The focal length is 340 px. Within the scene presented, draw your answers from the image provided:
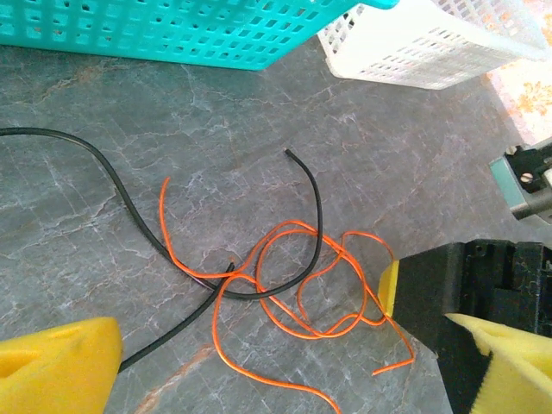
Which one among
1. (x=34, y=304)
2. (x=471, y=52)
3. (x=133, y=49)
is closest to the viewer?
(x=34, y=304)

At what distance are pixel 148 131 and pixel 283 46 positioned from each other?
10.8 centimetres

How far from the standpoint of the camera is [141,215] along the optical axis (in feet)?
0.589

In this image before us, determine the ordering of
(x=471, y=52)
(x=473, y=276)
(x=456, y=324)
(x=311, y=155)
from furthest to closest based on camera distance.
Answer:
(x=471, y=52)
(x=311, y=155)
(x=473, y=276)
(x=456, y=324)

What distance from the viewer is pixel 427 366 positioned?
9.56 inches

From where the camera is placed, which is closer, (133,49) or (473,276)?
(473,276)

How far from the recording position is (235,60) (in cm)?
23.7

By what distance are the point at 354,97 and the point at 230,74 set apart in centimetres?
13.2

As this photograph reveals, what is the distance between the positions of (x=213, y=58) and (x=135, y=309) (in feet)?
0.540

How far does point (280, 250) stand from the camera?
21.6 centimetres

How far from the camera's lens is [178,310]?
0.562 feet

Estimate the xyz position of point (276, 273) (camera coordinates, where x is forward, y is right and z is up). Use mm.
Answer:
(208, 3, -40)

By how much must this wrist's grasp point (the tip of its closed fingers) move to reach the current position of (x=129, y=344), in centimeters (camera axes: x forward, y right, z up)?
(6.1, -6.6, -2.8)

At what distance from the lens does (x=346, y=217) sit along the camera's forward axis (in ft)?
0.846

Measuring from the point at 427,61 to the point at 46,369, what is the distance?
0.341 m

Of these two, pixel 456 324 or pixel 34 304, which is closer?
pixel 456 324

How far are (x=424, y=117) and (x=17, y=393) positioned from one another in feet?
1.358

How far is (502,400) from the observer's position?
67 mm

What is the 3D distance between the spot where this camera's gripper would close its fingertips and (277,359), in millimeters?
107

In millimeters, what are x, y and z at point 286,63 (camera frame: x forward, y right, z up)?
(291, 13, 124)

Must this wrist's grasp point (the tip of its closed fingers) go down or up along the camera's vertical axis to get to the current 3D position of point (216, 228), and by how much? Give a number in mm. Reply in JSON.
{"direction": "up", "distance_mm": 23}

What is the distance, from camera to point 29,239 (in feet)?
0.492

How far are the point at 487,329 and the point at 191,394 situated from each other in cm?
13.4

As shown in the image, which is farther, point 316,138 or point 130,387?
point 316,138

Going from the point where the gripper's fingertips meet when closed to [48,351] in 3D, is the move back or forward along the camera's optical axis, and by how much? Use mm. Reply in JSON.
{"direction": "back", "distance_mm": 21}

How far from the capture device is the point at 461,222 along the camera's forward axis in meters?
0.341

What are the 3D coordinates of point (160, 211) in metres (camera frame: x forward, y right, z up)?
(0.182, -0.060, -0.002)
